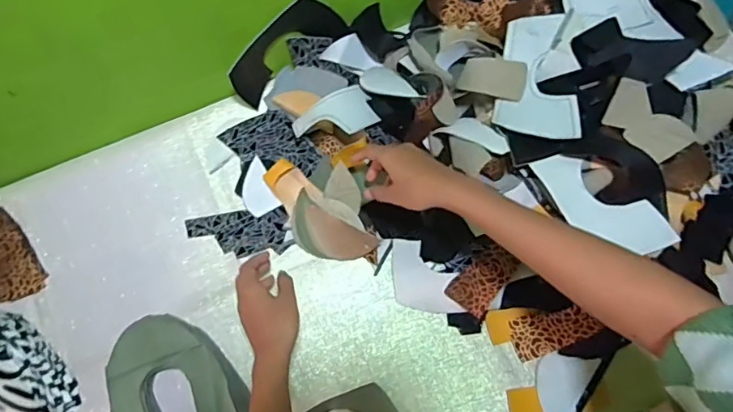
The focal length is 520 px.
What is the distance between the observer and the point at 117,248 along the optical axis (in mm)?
690

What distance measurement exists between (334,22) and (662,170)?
429mm

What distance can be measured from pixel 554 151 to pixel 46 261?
26.43 inches

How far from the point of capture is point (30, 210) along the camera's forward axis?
0.683 meters

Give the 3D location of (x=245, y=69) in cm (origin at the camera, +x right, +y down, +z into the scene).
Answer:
(-15.9, -17.9, 66.4)

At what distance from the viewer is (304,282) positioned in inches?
26.62

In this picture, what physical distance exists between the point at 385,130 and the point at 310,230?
0.168 meters

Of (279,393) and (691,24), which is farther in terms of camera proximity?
(691,24)

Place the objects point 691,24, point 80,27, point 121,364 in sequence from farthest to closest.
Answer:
point 691,24
point 121,364
point 80,27

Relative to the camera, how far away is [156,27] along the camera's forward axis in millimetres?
592

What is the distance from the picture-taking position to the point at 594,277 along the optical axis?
44.0 cm

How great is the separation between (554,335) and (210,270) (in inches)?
17.48

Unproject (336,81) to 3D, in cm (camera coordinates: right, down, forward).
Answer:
(-4.4, -17.8, 73.8)

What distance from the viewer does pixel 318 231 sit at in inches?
26.50

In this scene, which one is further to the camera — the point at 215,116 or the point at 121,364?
the point at 215,116

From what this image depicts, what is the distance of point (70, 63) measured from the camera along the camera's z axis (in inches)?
21.22

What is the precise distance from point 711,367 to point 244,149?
56.5 centimetres

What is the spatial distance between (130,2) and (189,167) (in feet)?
0.768

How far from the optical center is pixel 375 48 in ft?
2.432

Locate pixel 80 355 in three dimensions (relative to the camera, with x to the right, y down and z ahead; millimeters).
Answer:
(-372, 195, 642)

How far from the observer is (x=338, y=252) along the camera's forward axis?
0.674 meters

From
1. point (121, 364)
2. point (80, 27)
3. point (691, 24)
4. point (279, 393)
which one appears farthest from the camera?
point (691, 24)

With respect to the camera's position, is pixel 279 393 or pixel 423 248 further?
pixel 423 248
